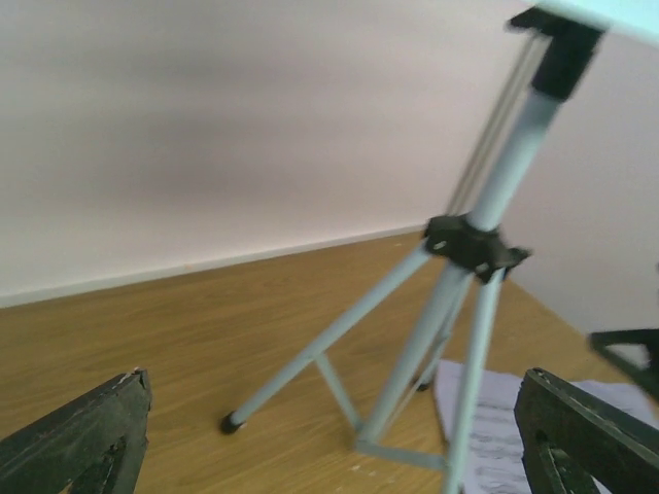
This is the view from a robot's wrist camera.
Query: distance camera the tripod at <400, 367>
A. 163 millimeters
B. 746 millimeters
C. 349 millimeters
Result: C
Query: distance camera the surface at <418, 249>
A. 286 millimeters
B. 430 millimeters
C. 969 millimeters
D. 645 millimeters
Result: A
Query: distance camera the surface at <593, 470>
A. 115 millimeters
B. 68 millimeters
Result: B
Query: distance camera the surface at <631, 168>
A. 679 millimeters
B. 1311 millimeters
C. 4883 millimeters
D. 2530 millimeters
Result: A
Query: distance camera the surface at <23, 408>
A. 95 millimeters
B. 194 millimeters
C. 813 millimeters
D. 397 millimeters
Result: D
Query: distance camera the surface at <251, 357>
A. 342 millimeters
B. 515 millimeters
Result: B
